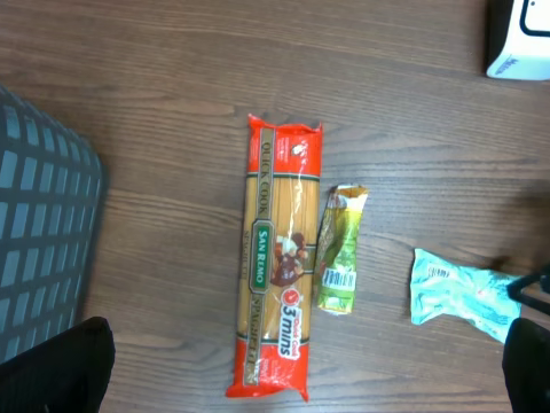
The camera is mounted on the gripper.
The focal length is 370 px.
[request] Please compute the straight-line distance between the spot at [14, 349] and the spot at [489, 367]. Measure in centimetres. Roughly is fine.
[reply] 49 cm.
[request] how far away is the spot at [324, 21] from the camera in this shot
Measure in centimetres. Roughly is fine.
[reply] 45 cm.
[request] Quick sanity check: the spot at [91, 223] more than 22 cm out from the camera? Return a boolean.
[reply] True
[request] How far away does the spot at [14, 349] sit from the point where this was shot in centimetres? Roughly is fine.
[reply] 33 cm.
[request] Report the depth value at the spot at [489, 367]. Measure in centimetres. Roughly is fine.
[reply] 42 cm.
